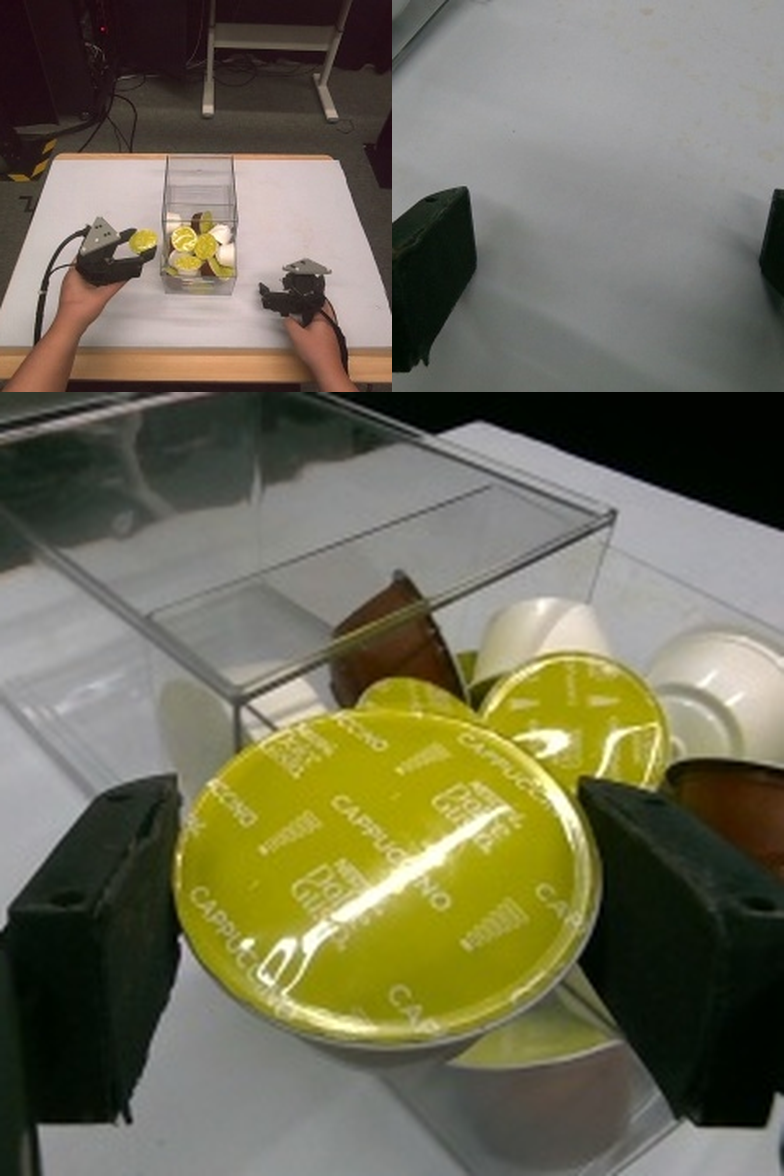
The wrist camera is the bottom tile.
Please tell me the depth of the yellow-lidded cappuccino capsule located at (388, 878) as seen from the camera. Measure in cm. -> 8.9cm
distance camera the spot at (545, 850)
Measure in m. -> 0.093m
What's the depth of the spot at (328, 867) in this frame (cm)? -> 9.0cm
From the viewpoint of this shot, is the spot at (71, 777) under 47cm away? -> yes
